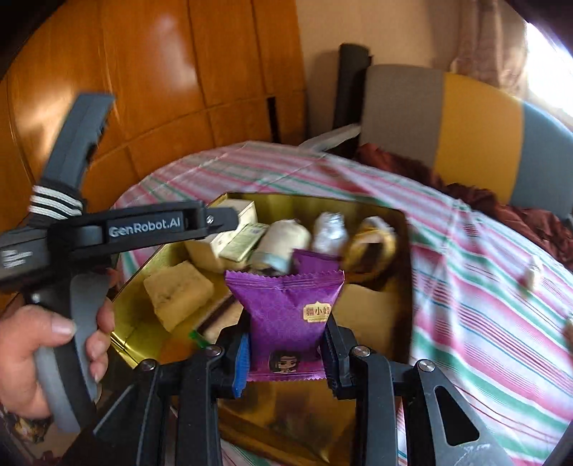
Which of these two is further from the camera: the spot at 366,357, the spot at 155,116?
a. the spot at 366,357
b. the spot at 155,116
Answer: b
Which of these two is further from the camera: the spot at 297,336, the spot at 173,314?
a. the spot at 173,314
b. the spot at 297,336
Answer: a
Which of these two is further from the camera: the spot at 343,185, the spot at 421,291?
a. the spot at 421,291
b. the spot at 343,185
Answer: b
